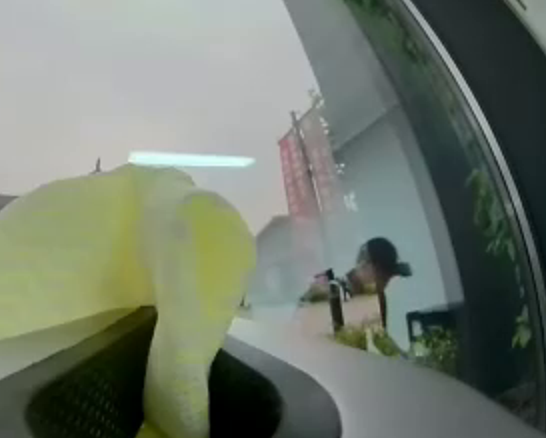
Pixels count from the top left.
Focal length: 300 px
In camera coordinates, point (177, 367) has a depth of 86 mm.
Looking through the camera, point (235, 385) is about 91 mm away.
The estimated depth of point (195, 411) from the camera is 88 mm.
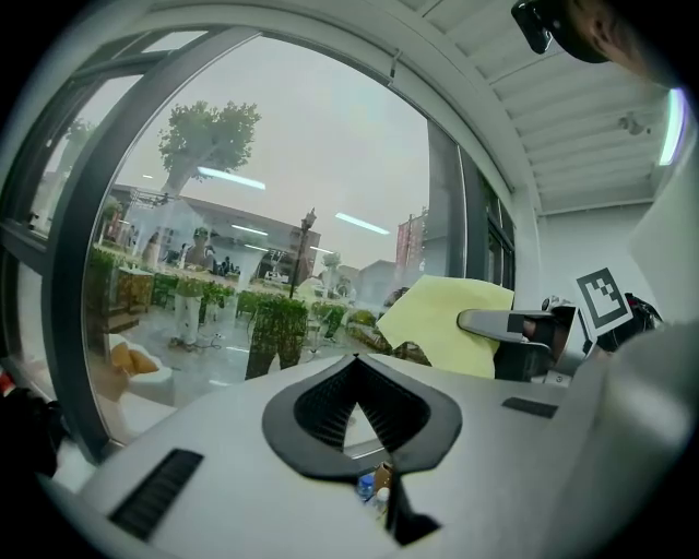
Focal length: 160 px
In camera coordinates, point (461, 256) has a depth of 882 mm.
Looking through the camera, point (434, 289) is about 194 mm away.
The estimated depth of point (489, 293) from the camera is 169 mm.
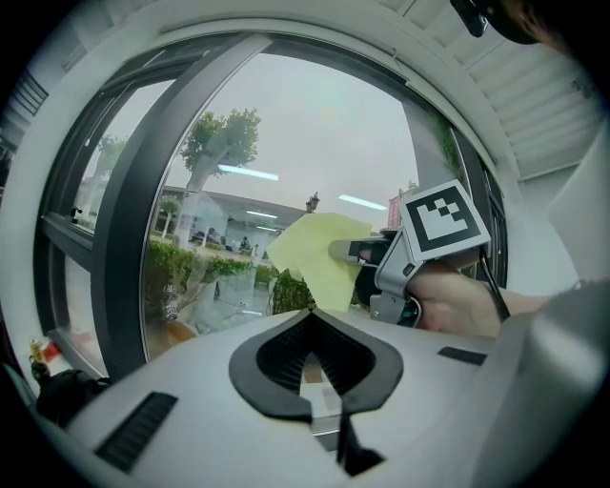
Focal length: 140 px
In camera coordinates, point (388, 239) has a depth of 140 mm.
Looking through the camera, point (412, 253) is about 105 mm away.
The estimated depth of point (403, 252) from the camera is 114 mm.
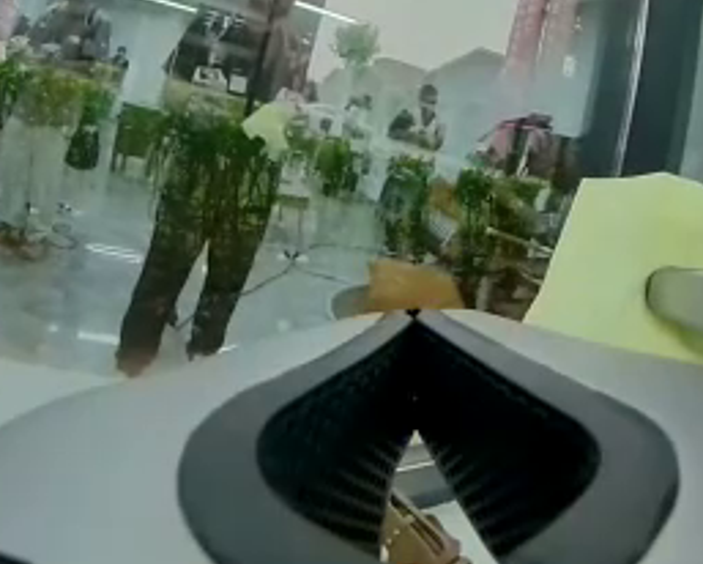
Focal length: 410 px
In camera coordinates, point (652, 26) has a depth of 672 mm.
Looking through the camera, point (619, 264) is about 192 mm away.
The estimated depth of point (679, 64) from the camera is 649 mm.
